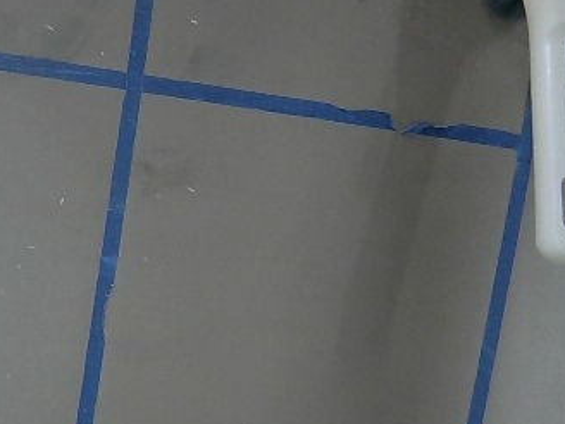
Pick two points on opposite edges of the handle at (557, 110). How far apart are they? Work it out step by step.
Actual span ~ 12.0 cm
Endpoints: (554, 28), (564, 261)
Span in the image = sqrt((564 - 554)**2 + (261 - 28)**2) = 233 px
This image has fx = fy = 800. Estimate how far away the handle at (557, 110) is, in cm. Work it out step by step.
Distance from the camera = focal length * actual span / span in the image = 800 * 12.0 / 233 = 41.2 cm
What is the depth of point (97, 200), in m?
0.460
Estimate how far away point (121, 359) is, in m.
0.471
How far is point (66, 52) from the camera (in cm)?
44.9
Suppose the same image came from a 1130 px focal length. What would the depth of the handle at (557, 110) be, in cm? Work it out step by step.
Distance from the camera = focal length * actual span / span in the image = 1130 * 12.0 / 233 = 58.2 cm
